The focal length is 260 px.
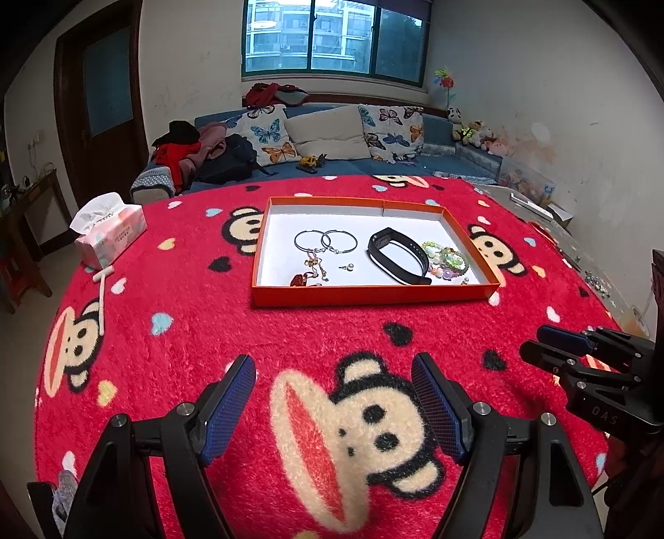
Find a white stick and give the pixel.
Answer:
(102, 290)

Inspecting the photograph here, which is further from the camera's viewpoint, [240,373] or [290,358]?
[290,358]

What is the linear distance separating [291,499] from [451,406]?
0.487ft

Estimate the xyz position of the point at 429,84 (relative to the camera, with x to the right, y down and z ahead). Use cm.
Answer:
(115.2, -242.7, 215.2)

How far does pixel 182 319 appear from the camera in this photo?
0.802 ft

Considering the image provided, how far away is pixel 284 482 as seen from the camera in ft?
0.485

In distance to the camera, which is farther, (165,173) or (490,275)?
(165,173)

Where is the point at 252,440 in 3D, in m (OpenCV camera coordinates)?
(-0.064, 0.121, 0.169)

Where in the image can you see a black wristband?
(399, 255)

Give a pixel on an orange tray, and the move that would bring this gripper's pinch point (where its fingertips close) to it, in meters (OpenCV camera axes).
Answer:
[374,295], offset (0.043, -0.027, 0.135)

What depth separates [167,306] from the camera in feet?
0.834

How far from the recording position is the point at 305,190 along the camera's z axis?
18.49 inches

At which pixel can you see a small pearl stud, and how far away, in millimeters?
[350,267], 313 millimeters

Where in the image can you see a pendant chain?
(313, 269)

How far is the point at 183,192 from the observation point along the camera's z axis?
45.51 inches

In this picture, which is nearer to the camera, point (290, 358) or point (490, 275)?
point (290, 358)

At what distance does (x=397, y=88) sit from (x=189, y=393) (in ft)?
10.344

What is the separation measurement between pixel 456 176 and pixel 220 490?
1.880 m

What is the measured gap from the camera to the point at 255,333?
242 millimetres

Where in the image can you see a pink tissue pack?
[110,234]

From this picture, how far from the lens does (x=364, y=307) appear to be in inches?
10.85

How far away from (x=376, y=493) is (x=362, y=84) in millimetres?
2961

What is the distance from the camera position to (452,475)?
15.1 cm
